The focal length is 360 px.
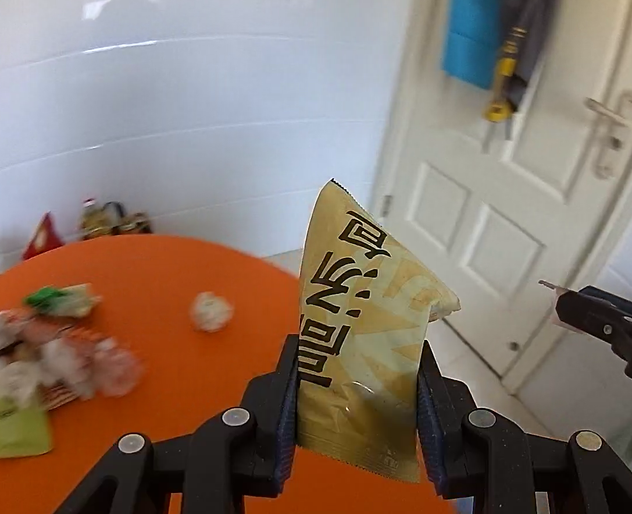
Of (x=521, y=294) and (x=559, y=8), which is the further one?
(x=521, y=294)

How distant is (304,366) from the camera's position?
97 millimetres

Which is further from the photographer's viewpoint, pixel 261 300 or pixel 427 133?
pixel 427 133

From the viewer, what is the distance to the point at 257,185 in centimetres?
133.3

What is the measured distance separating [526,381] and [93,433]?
1215 millimetres

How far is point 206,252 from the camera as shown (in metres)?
0.464

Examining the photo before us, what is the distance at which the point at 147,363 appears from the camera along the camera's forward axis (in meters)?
0.322

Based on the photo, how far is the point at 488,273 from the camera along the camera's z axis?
1136mm

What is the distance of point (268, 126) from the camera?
3.951ft

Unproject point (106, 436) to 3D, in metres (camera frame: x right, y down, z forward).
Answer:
(-0.186, 0.155, 0.254)

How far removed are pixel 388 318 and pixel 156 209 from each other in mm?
1267

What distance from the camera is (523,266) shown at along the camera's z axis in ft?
3.275

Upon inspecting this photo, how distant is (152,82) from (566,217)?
1.261m

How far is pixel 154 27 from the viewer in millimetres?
842

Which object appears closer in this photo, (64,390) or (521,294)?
(64,390)

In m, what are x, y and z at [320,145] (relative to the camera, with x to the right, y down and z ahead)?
(0.013, -0.418, 1.339)

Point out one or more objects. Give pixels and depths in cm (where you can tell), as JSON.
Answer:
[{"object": "green packet", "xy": [12, 424]}, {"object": "round orange table", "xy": [179, 427]}, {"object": "white door", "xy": [559, 141], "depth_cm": 79.7}, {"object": "yellow snack bag", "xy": [361, 339], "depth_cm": 10.0}, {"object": "crumpled paper ball", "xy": [211, 311], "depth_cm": 37.6}]

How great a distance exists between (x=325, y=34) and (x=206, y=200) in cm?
71.2
